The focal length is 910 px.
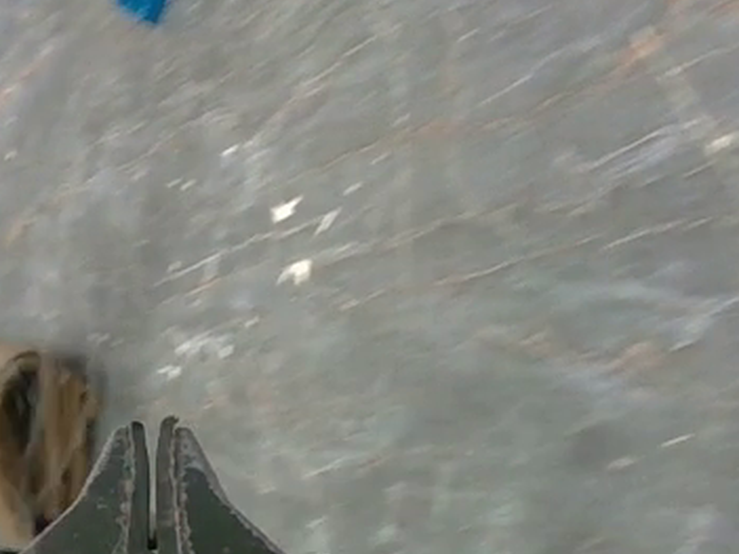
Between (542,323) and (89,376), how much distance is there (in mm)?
219

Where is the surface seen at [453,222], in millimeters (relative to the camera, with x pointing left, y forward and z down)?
(-21, 254, -14)

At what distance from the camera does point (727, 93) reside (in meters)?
0.211

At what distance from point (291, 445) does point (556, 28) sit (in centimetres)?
13.5

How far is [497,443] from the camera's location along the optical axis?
0.743 feet

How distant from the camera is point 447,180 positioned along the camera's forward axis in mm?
259

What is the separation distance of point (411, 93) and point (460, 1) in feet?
0.091

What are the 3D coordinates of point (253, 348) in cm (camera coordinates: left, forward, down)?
(3.9, 30.0, 2.4)

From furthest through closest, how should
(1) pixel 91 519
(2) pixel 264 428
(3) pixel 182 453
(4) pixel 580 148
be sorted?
(2) pixel 264 428, (4) pixel 580 148, (3) pixel 182 453, (1) pixel 91 519

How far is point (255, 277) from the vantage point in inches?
12.18

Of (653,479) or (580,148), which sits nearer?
(653,479)

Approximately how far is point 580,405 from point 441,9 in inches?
4.93

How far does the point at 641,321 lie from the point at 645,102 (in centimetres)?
5.0

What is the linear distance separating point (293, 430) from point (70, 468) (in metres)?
0.127

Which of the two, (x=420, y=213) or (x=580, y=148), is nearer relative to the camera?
(x=580, y=148)

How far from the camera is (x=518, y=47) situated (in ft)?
0.833

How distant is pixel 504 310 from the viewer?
0.771 feet

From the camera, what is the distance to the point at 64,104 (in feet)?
1.509

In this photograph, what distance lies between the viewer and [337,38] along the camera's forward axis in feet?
1.011

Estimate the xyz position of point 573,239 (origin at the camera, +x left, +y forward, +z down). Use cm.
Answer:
(-4.5, 22.7, -0.8)

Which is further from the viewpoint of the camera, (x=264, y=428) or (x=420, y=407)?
(x=264, y=428)

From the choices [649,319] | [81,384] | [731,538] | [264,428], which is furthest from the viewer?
[81,384]

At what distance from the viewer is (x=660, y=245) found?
0.212 meters
